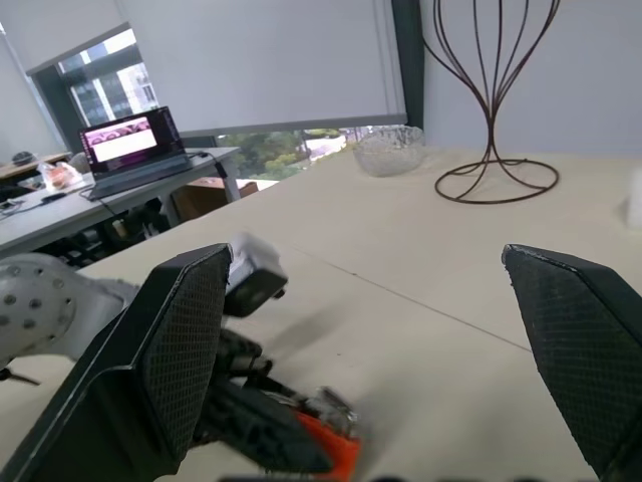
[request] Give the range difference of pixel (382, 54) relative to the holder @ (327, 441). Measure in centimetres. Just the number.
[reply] 63
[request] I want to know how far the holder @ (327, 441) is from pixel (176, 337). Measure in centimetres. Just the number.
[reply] 16
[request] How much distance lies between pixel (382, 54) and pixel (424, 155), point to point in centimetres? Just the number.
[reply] 28
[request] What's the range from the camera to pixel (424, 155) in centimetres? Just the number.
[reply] 70
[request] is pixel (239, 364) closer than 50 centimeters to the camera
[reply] Yes
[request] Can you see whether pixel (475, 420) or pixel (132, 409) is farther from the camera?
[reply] pixel (475, 420)
